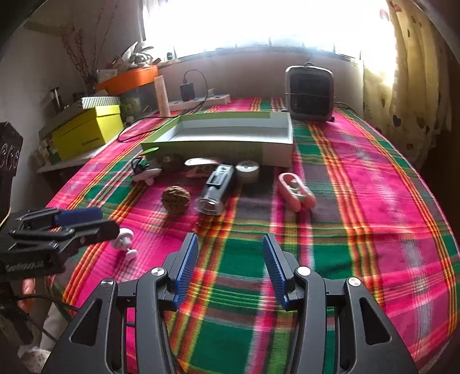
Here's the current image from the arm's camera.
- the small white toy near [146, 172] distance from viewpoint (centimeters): 21.3
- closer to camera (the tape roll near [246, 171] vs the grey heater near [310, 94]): tape roll
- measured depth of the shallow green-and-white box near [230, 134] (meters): 0.325
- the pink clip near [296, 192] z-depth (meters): 0.173
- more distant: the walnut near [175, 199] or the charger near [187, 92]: charger
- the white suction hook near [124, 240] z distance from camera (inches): 5.6
